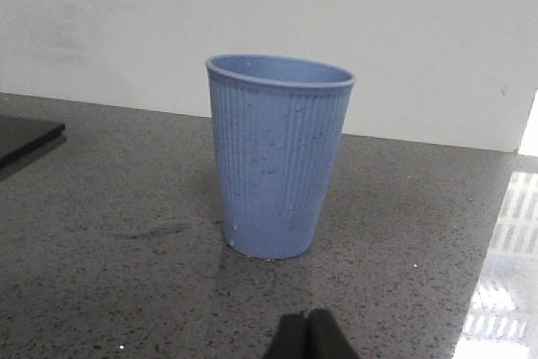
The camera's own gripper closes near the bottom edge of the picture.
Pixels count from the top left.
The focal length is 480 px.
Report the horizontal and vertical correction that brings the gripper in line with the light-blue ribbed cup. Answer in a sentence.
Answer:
Correction is 16 mm left and 11 mm up.
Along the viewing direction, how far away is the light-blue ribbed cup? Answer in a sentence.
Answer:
The light-blue ribbed cup sits about 251 mm away.
